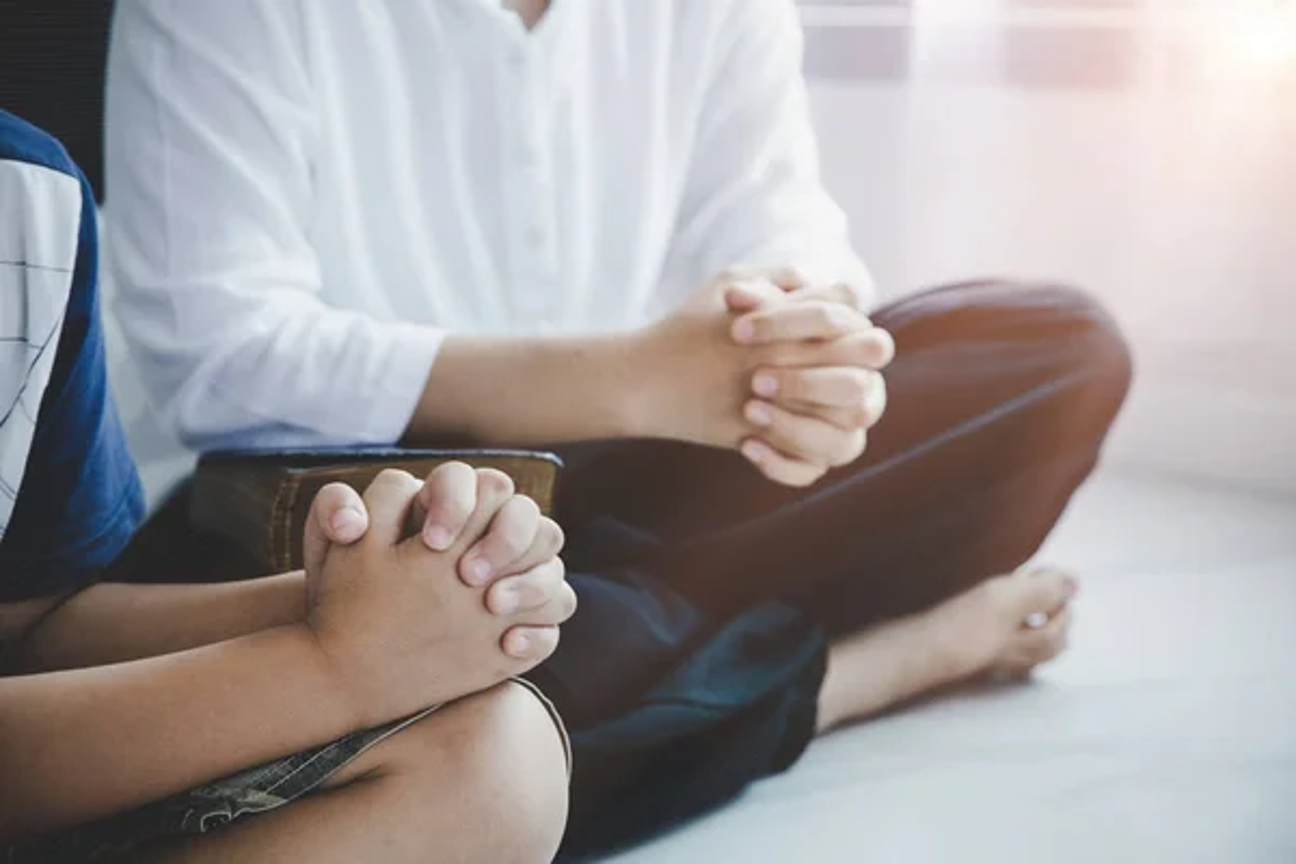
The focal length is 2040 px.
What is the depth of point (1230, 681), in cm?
128.5
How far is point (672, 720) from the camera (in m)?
1.166
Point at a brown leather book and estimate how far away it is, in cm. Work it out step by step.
Pixel: (297, 476)
Endpoints: (189, 506), (556, 459)
Span in the image = √((556 - 189)² + (506 - 459)²) = 370 px
Physical span ≈ 20.0 cm
Distance = focal length · physical span / span in the image = 2040 · 20.0 / 370 = 110.3 cm
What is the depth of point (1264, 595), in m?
1.380
